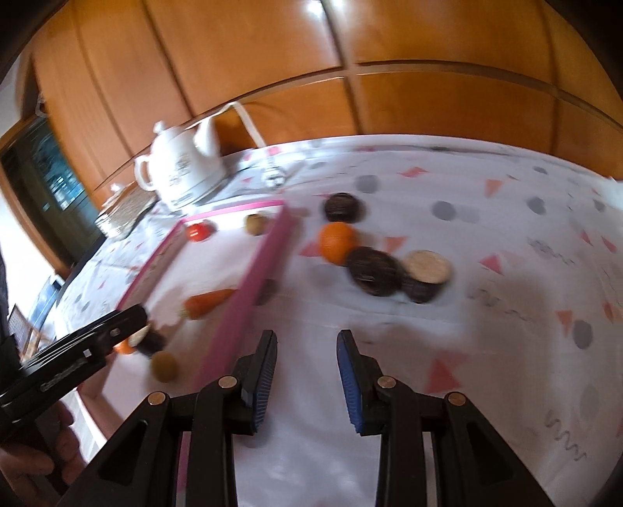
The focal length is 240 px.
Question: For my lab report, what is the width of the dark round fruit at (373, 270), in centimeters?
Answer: about 4.7 centimeters

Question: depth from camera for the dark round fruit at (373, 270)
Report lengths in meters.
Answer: about 0.173 meters

